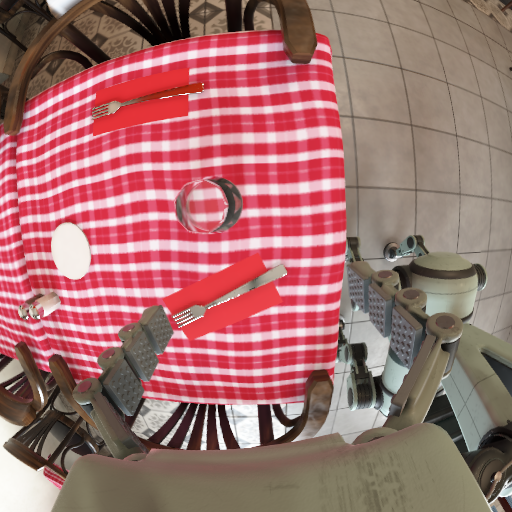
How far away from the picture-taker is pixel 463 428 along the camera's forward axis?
258 millimetres

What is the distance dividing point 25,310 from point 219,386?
40.6cm

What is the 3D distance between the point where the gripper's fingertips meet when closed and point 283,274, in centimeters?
20.8

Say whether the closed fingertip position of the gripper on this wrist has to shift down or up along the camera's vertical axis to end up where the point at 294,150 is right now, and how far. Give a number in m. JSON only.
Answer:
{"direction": "up", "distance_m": 0.173}

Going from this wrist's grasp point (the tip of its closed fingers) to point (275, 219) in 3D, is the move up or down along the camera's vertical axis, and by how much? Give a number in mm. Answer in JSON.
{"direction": "up", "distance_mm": 79}

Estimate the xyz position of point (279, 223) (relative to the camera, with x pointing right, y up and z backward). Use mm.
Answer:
(33, 45, -338)

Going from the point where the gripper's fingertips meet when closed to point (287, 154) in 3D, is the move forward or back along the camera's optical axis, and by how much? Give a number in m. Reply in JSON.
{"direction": "forward", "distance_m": 0.168}

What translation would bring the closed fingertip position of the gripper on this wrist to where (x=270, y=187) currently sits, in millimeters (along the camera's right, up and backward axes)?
(20, 122, -179)

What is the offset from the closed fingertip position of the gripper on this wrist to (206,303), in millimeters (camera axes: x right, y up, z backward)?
(-75, -45, -219)

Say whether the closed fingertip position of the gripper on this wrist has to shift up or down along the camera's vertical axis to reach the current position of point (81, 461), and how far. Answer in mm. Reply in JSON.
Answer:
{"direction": "down", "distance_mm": 18}

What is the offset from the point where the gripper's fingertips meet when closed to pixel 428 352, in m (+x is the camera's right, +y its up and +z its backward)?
(0.055, -0.002, 0.087)

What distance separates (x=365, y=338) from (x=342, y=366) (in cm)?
20.8

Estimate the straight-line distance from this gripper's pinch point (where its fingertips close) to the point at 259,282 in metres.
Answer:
0.207

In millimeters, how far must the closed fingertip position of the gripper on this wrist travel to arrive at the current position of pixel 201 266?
221

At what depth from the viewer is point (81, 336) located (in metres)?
0.391

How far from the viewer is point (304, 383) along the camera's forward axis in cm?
40.0

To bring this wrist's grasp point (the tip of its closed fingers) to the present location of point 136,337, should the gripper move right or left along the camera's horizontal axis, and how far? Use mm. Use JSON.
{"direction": "left", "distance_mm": 62}

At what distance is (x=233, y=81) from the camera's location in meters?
0.290

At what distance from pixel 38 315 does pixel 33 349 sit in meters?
0.240

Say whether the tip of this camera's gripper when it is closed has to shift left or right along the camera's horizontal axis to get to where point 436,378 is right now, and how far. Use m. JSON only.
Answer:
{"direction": "right", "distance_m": 0.056}
